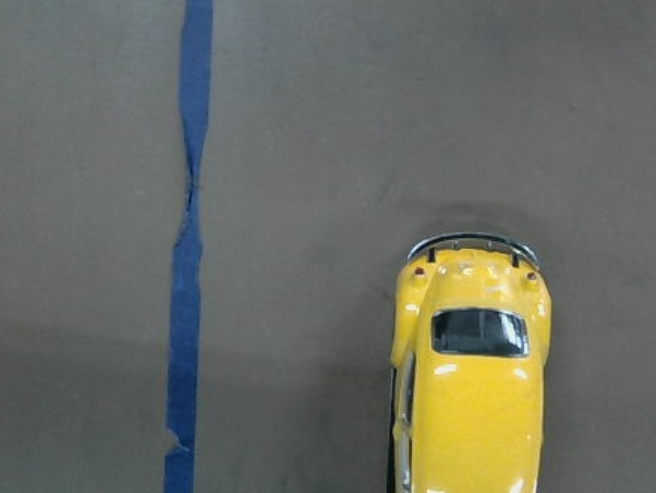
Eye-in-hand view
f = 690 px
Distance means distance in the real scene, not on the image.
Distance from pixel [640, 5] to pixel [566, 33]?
1in
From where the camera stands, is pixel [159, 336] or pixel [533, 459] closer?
pixel [533, 459]
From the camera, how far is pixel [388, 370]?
9in
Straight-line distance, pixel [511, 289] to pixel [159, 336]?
5in
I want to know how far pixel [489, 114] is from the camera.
9in
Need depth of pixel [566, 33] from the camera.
9in
